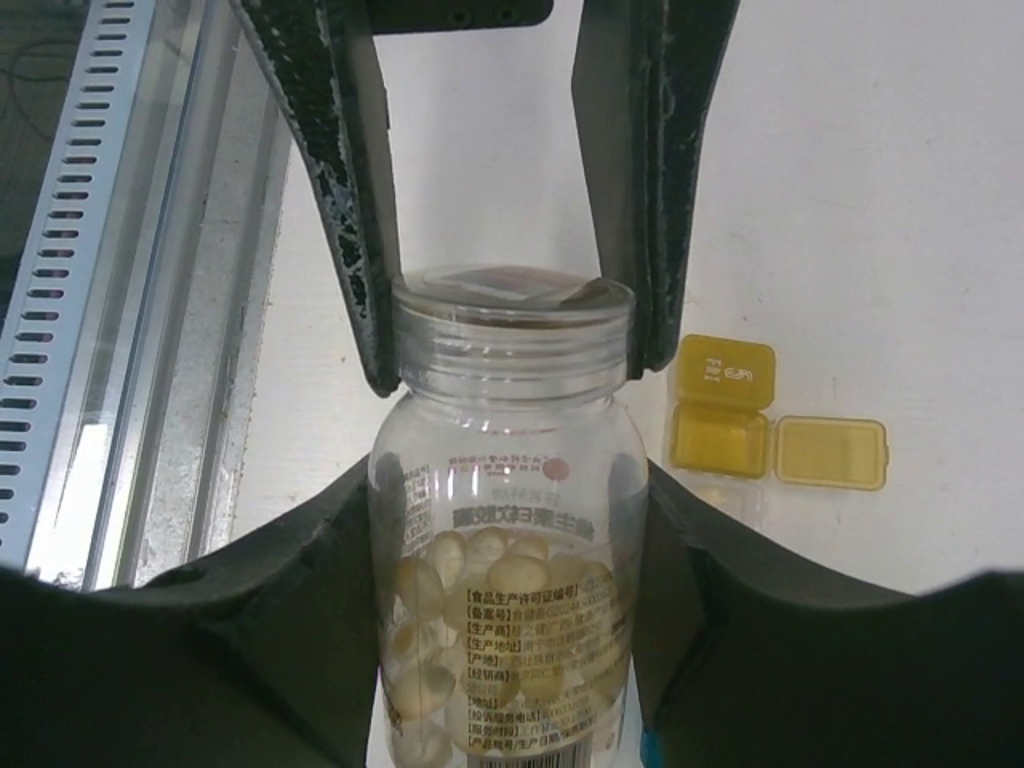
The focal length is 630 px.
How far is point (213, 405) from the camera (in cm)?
28.9
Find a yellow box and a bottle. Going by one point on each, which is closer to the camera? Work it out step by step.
Yellow box: pixel (724, 372), depth ≈ 26.1 cm
Bottle: pixel (509, 464), depth ≈ 9.6 cm
Compare the depths: 9.6 < 26.1
Closer: bottle
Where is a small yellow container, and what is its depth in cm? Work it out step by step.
Position in the image: (820, 452)
Edge pixels: (777, 450), (887, 456)
Size in the image = √((887 - 777)² + (456 - 450)²) = 110 px
Physical size ≈ 4.2 cm
Depth = focal length · physical size / size in the image = 630 · 4.2 / 110 = 24.1 cm
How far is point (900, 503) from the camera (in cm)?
26.9
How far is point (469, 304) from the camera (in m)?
0.090
